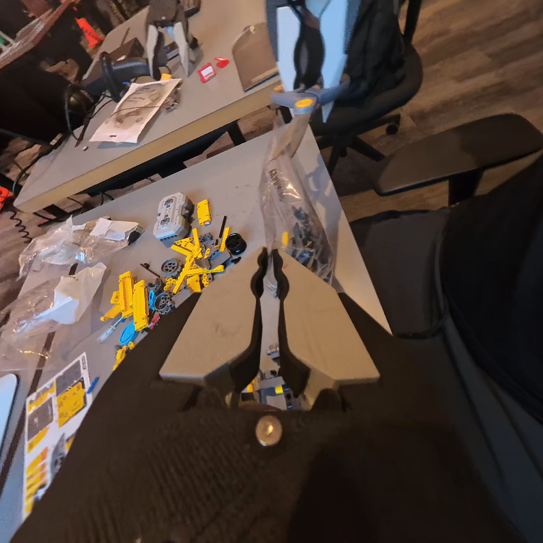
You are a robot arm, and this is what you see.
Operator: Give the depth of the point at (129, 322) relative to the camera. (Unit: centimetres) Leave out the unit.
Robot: 39.5
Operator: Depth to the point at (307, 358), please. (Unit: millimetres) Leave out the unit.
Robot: 69
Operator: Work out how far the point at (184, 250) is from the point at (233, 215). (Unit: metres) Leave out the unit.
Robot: 0.110
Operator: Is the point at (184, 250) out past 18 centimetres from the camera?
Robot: Yes
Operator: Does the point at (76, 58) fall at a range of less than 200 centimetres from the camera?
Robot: No
